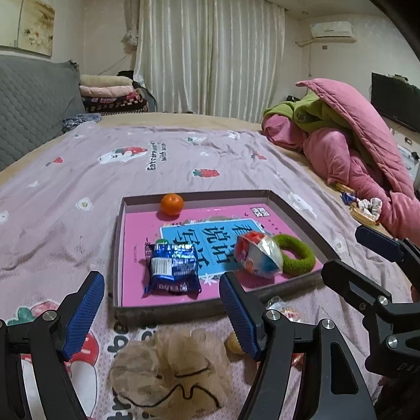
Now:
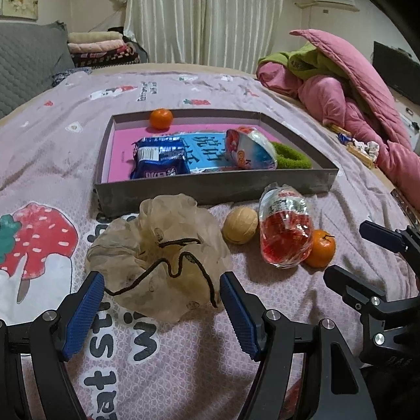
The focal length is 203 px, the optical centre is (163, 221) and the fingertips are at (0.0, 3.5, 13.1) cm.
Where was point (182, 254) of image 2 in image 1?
[194, 386]
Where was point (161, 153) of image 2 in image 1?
[174, 266]
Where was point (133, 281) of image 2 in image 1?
[153, 399]
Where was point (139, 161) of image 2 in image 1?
[153, 274]
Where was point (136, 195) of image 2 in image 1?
[150, 310]
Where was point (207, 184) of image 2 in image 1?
[216, 303]
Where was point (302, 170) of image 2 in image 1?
[305, 276]
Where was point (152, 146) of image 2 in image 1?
[166, 257]
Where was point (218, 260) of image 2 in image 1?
[222, 374]
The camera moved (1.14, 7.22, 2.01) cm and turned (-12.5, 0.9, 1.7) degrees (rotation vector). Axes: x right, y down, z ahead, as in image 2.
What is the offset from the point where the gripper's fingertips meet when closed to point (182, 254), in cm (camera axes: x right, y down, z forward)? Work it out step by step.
Same point in image 1: (194, 386)
Lens distortion: too large to triangulate
Depth ≈ 10.9 cm
Right of the camera = (x - centre x) · depth / focal length = (182 - 163) · 10.9 / 203 = 1.0 cm
Down from the camera = (y - centre y) · depth / focal length = (254 - 221) · 10.9 / 203 = 1.8 cm
From the fingertips = (right, down, depth) - fingertips = (1.0, 1.8, 10.9) - (0.0, 3.5, 13.1) = (1.0, -1.7, -2.2) cm
If I closed now, would that point be between the fingertips? no
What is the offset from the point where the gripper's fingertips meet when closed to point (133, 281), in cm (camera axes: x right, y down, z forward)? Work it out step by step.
Same point in image 1: (153, 399)
Lens distortion: too large to triangulate
Depth ≈ 11.1 cm
Right of the camera = (x - centre x) · depth / focal length = (133 - 163) · 11.1 / 203 = -1.6 cm
Down from the camera = (y - centre y) · depth / focal length = (281 - 221) · 11.1 / 203 = 3.3 cm
From the fingertips = (right, down, depth) - fingertips = (-1.6, 3.3, 11.1) - (0.0, 3.5, 13.1) = (-1.6, -0.2, -2.0) cm
If I closed now, would that point be between the fingertips? yes
